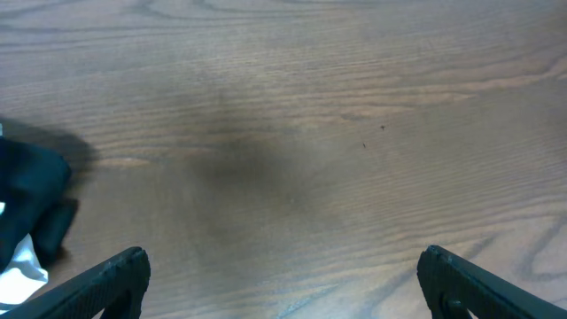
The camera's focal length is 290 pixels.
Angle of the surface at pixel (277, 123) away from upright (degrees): 90
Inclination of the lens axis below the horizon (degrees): 67
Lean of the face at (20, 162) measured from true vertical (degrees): 61
